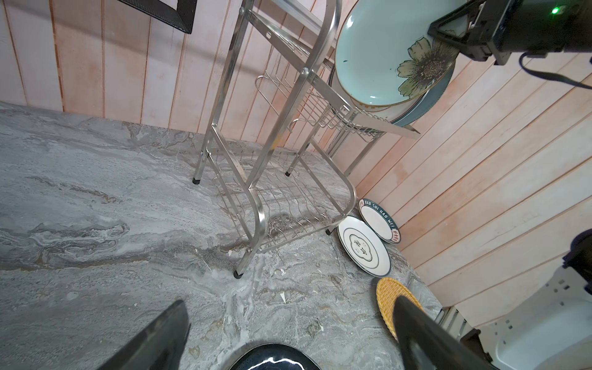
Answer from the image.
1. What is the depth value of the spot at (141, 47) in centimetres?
44.6
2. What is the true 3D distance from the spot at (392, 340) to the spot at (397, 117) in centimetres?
45.4
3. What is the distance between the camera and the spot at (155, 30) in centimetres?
44.0
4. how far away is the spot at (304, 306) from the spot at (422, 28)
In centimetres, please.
50.2
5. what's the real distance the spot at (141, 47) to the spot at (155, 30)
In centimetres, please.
4.6
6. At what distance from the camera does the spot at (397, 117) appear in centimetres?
37.7
